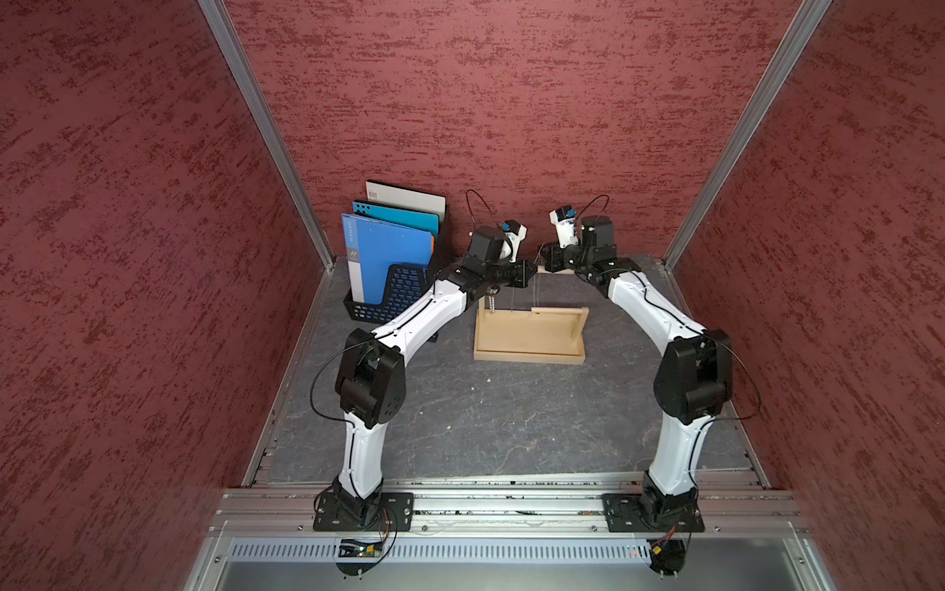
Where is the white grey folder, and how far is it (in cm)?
(403, 199), 99.7 cm
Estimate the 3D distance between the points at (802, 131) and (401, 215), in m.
0.921
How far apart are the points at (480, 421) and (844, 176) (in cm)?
89.6
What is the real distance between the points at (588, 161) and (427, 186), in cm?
46.1
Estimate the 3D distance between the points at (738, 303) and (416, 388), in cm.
88.0
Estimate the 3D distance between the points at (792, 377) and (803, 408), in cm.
6.4
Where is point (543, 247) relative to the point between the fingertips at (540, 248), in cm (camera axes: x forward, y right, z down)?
-2.0, 0.4, 0.1
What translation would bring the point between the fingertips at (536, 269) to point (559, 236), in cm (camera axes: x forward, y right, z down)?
-4.7, 4.6, -7.3
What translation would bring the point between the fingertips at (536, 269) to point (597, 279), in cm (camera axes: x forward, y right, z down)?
-17.5, 9.1, 3.0
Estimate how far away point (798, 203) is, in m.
0.771
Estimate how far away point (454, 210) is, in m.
1.113
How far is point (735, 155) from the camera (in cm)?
95.3
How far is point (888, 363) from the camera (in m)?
0.595
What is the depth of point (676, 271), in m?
1.259
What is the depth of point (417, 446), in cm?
84.4
